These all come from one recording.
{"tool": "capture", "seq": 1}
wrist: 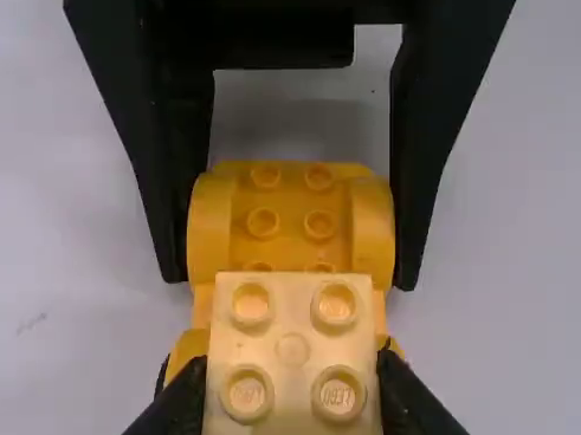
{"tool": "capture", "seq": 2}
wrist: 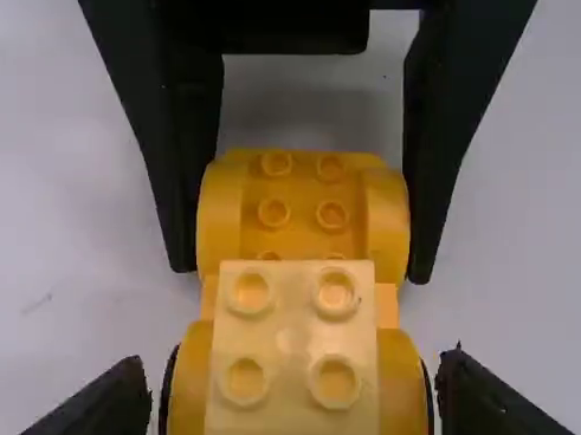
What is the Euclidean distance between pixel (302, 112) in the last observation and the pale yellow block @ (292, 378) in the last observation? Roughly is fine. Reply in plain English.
The real-world distance between pixel (302, 112) in the last observation and the pale yellow block @ (292, 378) in the last observation is approximately 0.11 m.

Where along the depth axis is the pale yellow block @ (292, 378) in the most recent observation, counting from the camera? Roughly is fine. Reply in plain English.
Seen from the camera, the pale yellow block @ (292, 378) in the most recent observation lies at a depth of 0.09 m.

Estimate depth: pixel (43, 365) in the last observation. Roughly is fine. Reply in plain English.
The distance between the lens and pixel (43, 365) in the last observation is 0.13 m.

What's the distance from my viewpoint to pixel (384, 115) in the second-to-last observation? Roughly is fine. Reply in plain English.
The camera sees pixel (384, 115) in the second-to-last observation at a depth of 0.18 m.

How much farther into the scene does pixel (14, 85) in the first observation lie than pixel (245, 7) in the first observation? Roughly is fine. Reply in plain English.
The additional distance from the camera to pixel (14, 85) in the first observation, beyond pixel (245, 7) in the first observation, is 0.05 m.

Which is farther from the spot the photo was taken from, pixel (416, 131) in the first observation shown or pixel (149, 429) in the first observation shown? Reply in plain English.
Out of pixel (416, 131) in the first observation shown and pixel (149, 429) in the first observation shown, the one further from the camera is pixel (416, 131) in the first observation shown.

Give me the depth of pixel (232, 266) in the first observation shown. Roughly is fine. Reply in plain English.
Along the camera's viewing axis, pixel (232, 266) in the first observation shown is 0.13 m out.

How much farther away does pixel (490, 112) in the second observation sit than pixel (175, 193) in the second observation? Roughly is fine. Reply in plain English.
Seen from the camera, pixel (490, 112) in the second observation lies further off than pixel (175, 193) in the second observation by about 0.05 m.

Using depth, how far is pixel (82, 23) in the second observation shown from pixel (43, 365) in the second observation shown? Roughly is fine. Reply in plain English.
Measured point to point, pixel (82, 23) in the second observation shown and pixel (43, 365) in the second observation shown are 0.14 m apart.

